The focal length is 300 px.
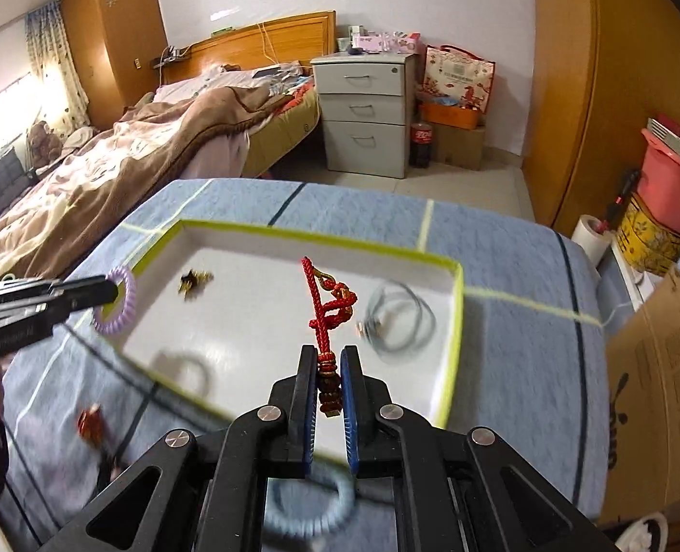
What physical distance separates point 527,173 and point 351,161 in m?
0.909

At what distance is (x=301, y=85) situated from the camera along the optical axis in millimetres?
1200

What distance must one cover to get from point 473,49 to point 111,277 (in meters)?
1.680

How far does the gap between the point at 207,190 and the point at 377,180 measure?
106.2cm

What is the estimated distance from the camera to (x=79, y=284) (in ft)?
0.483

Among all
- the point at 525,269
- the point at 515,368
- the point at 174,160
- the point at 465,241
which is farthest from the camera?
the point at 174,160

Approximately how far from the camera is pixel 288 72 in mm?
1241

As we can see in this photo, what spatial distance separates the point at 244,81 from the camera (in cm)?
124.1

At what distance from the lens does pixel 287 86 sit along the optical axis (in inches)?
47.84

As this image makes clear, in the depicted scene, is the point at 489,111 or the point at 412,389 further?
the point at 489,111

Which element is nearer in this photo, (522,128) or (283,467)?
(283,467)

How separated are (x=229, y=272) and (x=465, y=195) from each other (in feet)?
4.019

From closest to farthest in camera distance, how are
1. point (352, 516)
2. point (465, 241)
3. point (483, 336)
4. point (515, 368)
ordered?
point (352, 516) < point (515, 368) < point (483, 336) < point (465, 241)

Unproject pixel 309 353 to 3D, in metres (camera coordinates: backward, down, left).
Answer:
(-0.109, 0.029, 0.012)

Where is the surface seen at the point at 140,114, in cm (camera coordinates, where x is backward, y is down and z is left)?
(-132.4, -101.2, 121.6)

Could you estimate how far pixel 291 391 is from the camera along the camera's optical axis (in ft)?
0.282

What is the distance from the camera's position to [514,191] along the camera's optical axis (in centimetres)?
123.2

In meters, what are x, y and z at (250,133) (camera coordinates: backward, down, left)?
(-0.895, -0.489, 0.299)

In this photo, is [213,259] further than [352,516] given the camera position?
Yes

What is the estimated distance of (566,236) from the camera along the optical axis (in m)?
0.800

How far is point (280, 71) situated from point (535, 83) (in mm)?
1275

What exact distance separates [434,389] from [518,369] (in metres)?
0.067

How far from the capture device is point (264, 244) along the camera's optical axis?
0.860ft
